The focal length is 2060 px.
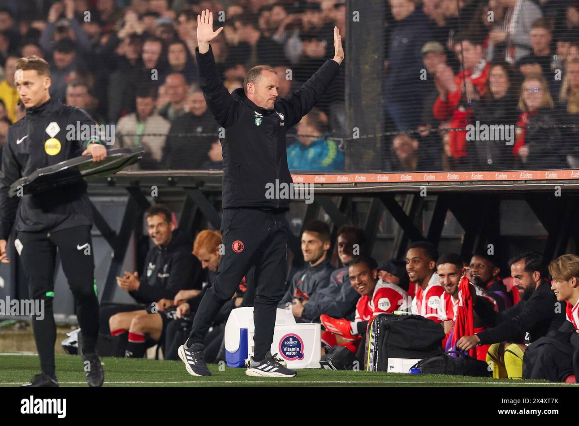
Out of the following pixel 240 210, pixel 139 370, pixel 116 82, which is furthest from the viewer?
pixel 116 82

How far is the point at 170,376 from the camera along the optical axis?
14.2 m

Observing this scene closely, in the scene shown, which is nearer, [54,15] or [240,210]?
[240,210]

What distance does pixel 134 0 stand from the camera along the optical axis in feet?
81.7

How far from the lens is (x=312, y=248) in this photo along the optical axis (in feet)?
65.8

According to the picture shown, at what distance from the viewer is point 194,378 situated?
13.6 m

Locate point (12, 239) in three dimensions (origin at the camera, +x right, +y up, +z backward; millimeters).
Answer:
(-3478, -329, -25859)

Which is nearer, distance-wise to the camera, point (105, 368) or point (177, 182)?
point (105, 368)

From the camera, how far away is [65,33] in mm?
24671

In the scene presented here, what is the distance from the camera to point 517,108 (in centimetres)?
1778

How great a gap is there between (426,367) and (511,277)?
11.6 ft

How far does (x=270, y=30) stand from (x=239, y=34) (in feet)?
1.41

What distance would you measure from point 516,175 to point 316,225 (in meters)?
3.77

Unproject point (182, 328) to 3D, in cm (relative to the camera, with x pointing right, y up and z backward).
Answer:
(-106, -115, -2047)

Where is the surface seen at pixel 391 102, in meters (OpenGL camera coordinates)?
(0.96, 1.04, -19.41)

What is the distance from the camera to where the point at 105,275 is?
26.4 m

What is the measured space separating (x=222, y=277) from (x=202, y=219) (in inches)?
466

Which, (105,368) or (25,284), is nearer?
(105,368)

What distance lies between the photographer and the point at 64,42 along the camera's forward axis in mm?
24500

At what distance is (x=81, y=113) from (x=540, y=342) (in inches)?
176

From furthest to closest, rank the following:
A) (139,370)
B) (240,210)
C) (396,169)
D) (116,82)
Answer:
(116,82)
(396,169)
(139,370)
(240,210)

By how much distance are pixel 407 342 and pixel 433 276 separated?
63.3 inches

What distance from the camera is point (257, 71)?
13117 mm
